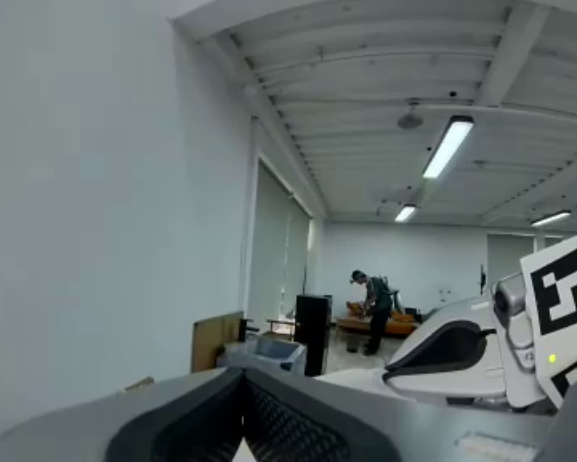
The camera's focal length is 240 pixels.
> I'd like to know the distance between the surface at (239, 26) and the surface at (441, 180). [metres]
3.29
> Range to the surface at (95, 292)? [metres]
0.69
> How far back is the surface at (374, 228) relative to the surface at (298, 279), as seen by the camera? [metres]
0.72
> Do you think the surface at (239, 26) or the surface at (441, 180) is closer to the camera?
surface at (239, 26)
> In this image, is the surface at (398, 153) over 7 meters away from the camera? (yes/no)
No
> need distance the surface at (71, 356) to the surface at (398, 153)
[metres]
3.59
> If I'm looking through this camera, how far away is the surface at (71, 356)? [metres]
0.56
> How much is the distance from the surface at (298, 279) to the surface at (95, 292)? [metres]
3.95
